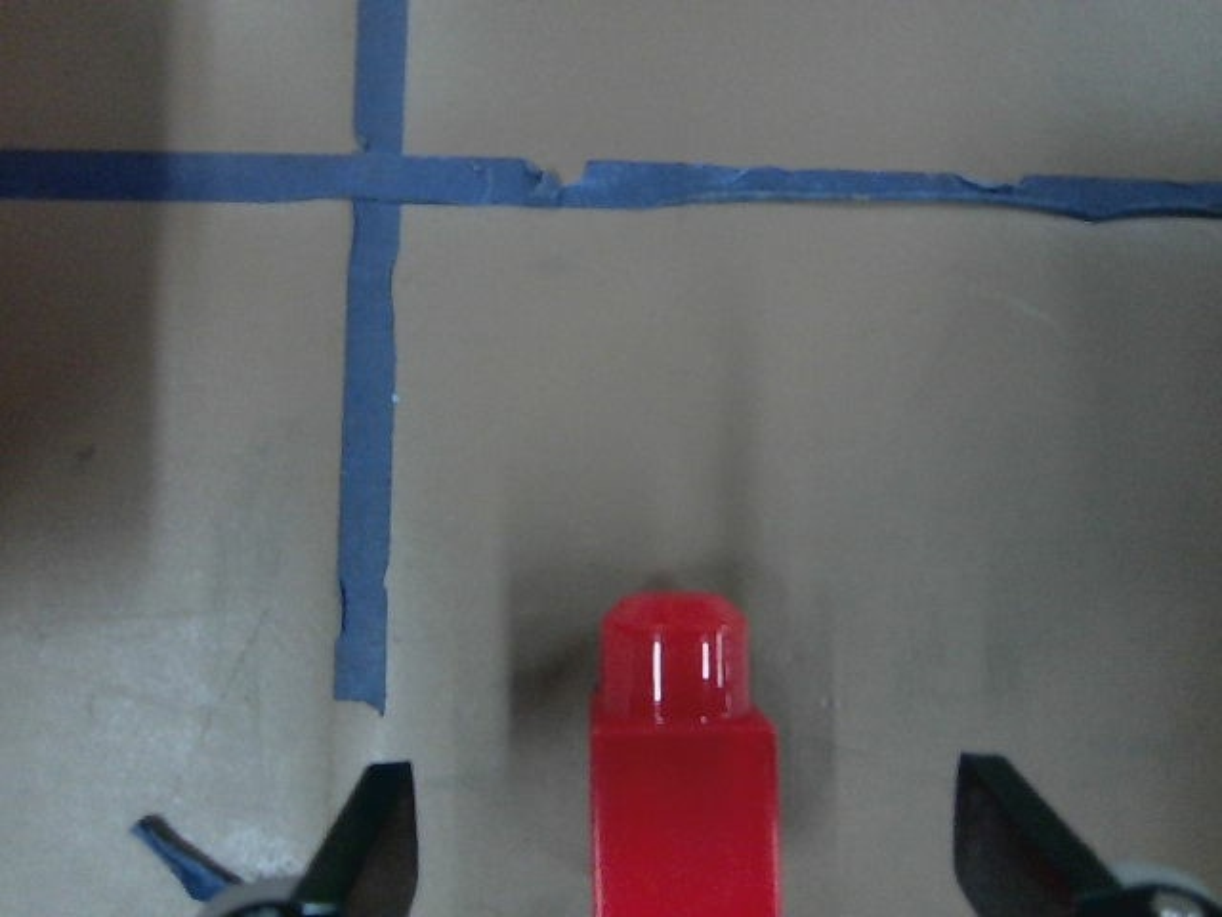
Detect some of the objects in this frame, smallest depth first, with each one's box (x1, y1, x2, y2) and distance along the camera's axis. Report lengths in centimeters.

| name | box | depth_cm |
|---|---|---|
| red plastic bottle | [592, 592, 779, 917] | 14.6 |
| blue tape | [334, 0, 407, 713] | 17.8 |
| blue tape | [0, 151, 1222, 222] | 18.0 |

